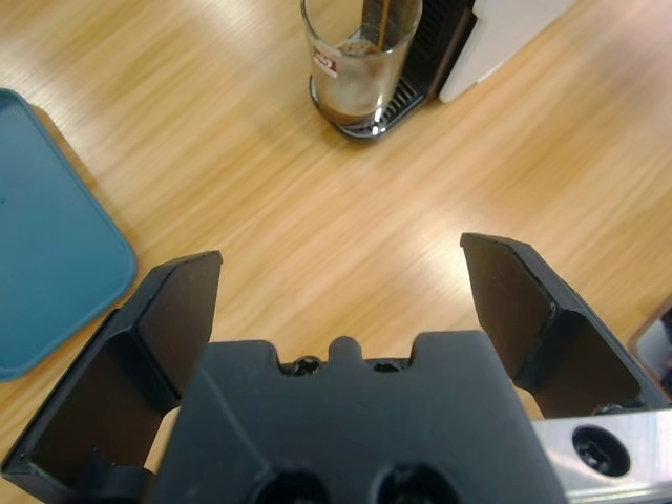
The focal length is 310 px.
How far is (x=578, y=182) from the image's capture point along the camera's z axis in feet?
0.95

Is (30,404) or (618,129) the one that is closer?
(30,404)

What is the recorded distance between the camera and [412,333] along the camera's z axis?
0.28 metres

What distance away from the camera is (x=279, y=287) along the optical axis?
0.28 m

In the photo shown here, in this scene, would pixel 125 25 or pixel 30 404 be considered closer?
pixel 30 404

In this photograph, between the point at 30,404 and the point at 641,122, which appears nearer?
the point at 30,404

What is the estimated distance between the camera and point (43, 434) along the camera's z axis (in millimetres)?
53

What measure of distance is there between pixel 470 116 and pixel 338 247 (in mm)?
176

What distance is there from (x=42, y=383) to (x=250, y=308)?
19.1cm

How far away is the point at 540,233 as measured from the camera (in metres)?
0.28

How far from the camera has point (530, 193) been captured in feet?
0.94

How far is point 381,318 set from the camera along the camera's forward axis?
27.6 cm

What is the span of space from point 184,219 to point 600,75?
1.389 ft

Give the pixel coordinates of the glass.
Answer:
(359,58)

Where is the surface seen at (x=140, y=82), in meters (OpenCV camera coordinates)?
(-0.188, -0.177, 0.287)

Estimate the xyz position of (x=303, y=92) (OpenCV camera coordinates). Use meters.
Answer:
(-0.036, -0.167, 0.290)

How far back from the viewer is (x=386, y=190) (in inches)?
11.22

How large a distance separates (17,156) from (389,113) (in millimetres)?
340
